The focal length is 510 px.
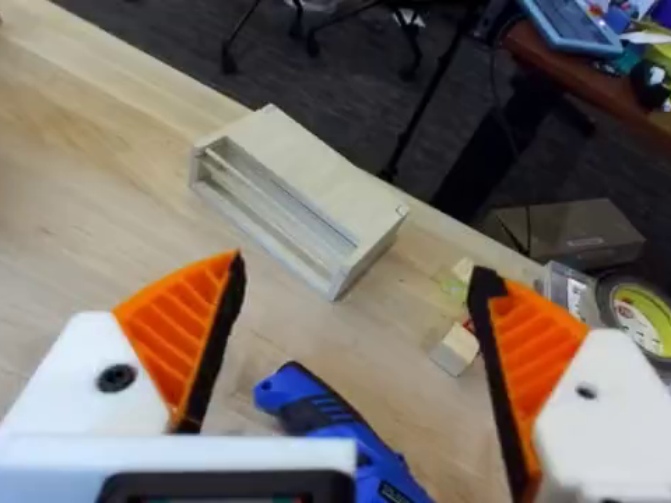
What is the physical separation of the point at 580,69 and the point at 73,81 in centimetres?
111.3

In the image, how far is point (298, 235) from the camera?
0.47m

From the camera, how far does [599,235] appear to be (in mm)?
1941

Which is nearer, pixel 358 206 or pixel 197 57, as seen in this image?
pixel 358 206

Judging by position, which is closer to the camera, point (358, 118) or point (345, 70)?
point (358, 118)

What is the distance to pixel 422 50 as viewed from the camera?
2655 millimetres

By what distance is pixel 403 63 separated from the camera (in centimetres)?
249.3

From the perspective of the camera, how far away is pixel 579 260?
1902 mm

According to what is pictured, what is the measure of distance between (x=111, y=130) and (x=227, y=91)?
156.2 centimetres

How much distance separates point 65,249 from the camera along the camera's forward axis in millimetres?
421

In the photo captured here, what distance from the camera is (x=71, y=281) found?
0.41 metres

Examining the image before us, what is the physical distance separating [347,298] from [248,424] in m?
0.15

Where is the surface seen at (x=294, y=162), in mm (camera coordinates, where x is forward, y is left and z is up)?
(485, 39, 84)

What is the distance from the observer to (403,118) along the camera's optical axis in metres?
2.21

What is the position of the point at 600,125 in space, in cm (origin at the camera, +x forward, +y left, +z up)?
(274.8, -144.4, 69.1)

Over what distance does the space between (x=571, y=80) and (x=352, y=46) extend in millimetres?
1480

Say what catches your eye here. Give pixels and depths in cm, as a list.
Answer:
- screwdriver [327, 418]: 33.6 cm

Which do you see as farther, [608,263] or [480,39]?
[480,39]
